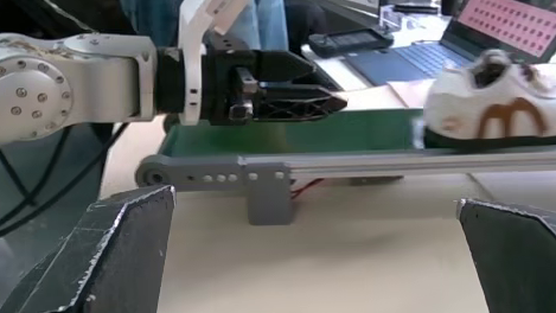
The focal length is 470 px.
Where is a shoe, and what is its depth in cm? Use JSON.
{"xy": [492, 104], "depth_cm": 35.7}
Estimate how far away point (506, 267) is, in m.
0.086
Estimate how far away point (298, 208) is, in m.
0.413
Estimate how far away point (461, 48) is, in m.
0.830
